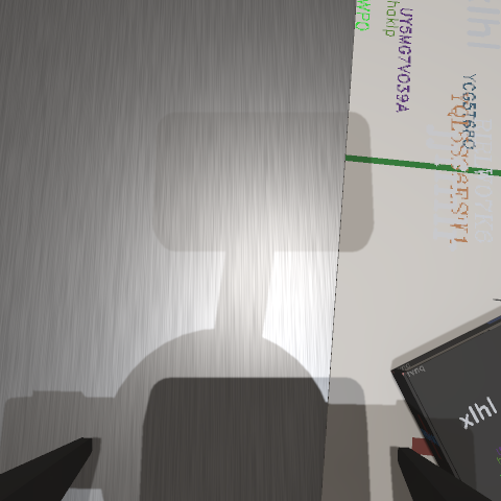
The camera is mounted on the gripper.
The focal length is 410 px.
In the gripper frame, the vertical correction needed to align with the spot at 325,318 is 4.1 cm up.
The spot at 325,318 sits 16.6 cm from the camera.
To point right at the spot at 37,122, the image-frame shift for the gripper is up.
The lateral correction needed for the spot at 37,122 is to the left.
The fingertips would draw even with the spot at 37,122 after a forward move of 4.2 cm.
